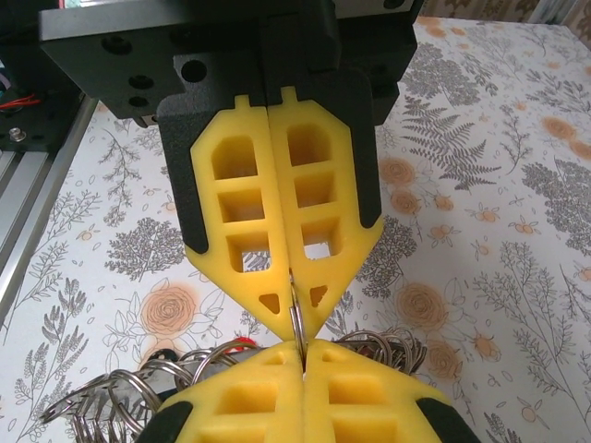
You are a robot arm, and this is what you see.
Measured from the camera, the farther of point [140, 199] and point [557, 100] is point [557, 100].
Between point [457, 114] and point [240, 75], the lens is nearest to point [240, 75].
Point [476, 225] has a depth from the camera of 33.9 centimeters.
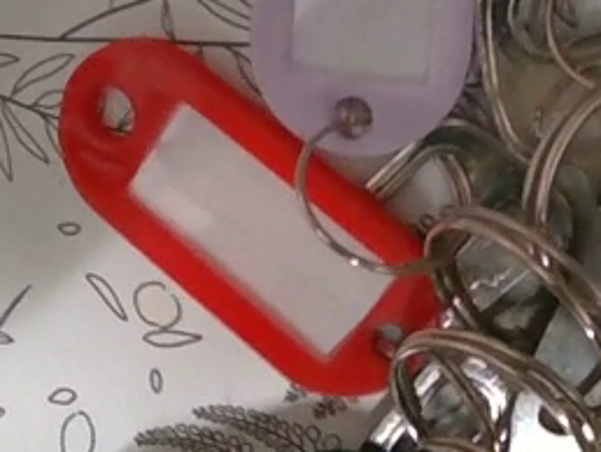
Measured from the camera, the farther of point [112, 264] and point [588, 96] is point [112, 264].
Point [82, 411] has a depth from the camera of 11.6 centimeters.
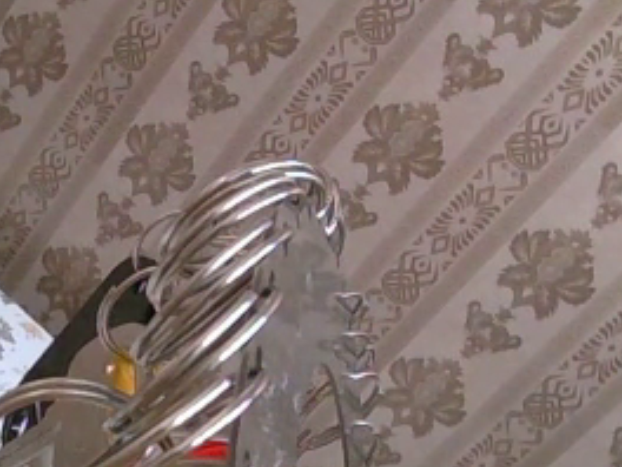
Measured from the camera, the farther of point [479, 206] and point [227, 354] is point [479, 206].
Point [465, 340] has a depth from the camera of 71.6 centimeters.
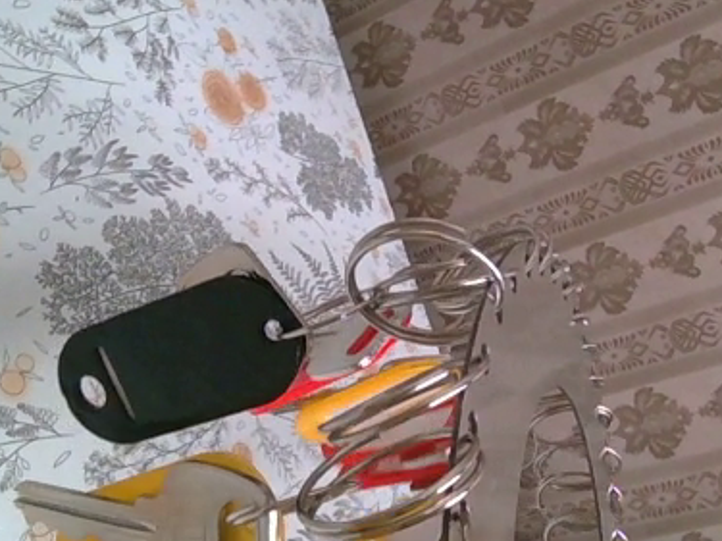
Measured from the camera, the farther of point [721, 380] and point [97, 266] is point [721, 380].
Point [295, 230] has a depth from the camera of 55.8 centimeters.
